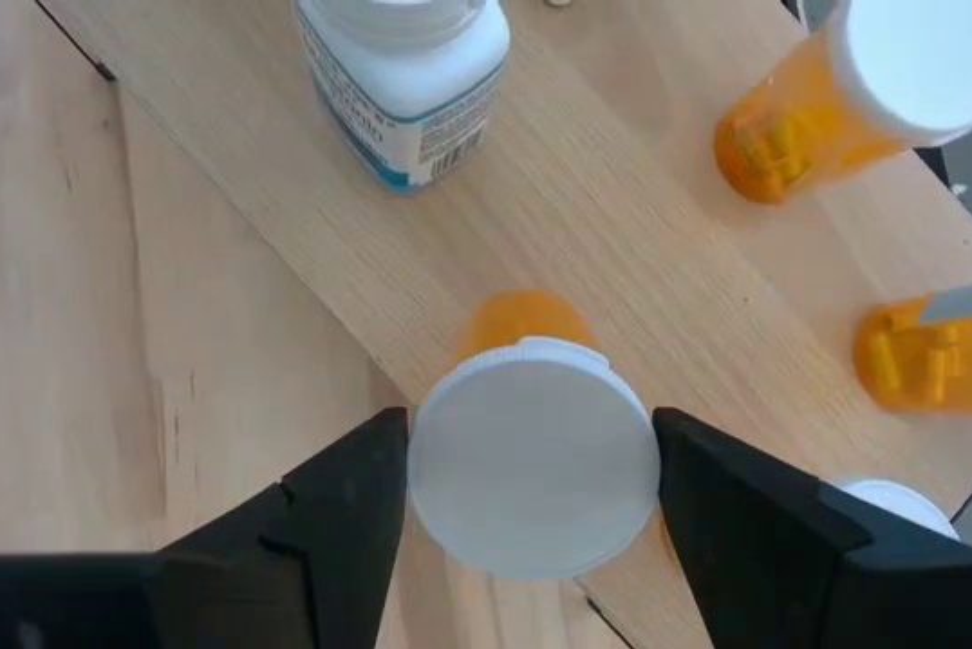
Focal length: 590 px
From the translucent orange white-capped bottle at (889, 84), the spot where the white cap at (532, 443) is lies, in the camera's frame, 3.5 inches to the left, 3.1 inches down and 1.5 inches back.
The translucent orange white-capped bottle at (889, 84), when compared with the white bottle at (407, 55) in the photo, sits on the right.
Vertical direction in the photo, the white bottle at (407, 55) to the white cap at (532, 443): down.
